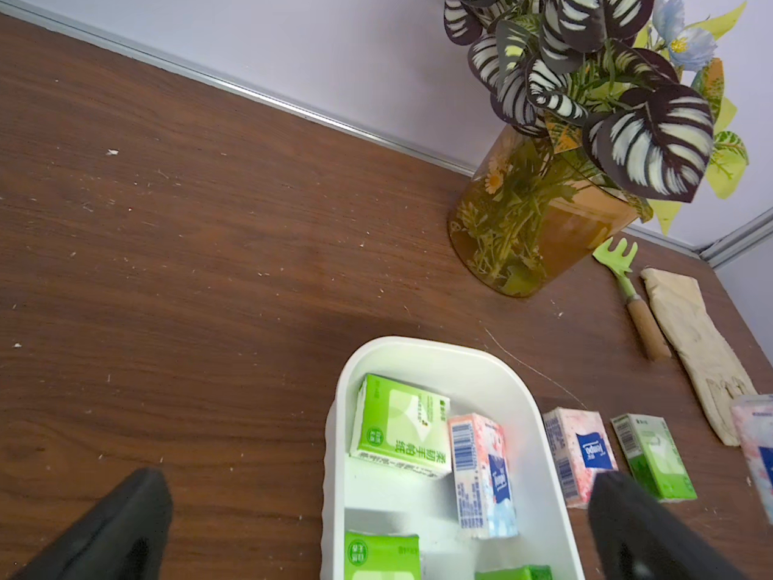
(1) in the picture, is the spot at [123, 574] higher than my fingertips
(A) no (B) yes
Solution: (A)
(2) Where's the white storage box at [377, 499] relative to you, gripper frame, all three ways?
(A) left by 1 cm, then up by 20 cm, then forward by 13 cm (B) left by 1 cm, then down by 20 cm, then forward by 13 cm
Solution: (B)
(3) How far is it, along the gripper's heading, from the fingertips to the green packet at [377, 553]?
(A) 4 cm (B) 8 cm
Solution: (B)
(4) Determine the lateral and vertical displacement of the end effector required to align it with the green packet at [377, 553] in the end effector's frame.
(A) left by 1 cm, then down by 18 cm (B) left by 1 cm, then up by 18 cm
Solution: (A)
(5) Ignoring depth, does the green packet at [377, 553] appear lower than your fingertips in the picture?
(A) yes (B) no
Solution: (A)
